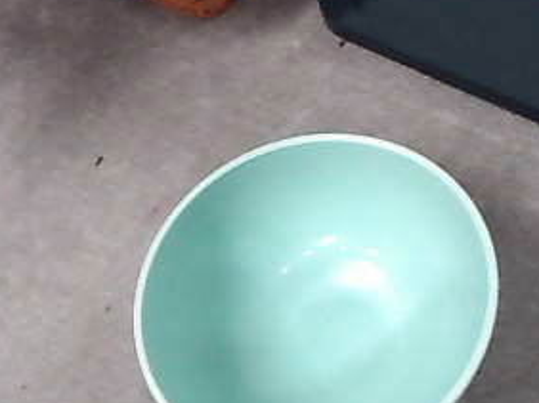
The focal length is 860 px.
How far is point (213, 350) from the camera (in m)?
0.325
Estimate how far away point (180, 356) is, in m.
0.308
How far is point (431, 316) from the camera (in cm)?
31.2
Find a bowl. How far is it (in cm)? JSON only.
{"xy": [318, 302], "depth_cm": 33.5}
